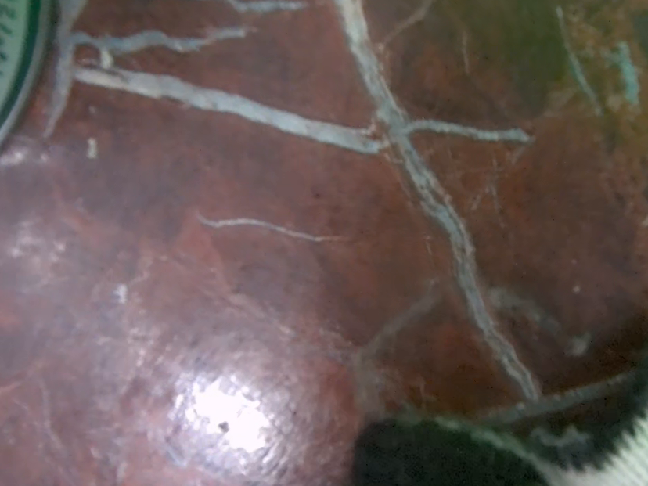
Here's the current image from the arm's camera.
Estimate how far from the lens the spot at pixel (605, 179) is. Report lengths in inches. Approx. 3.1 inches.
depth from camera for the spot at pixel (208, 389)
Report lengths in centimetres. Approx. 10.1 centimetres.
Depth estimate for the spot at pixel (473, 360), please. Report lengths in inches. Approx. 3.6 inches.
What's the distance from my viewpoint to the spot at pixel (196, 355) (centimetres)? Approx. 10.0 centimetres.
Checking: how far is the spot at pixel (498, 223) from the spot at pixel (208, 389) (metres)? Approx. 0.058 metres.
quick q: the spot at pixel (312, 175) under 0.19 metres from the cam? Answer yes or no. Yes.
